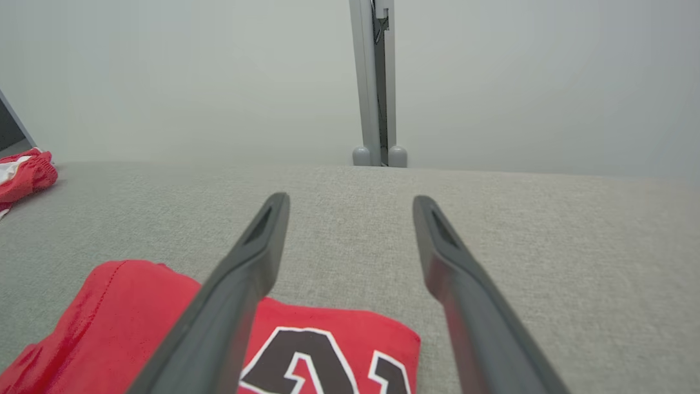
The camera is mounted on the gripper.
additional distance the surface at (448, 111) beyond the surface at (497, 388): 21.3 inches
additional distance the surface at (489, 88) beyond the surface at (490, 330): 19.4 inches
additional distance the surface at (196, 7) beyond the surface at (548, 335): 16.0 inches
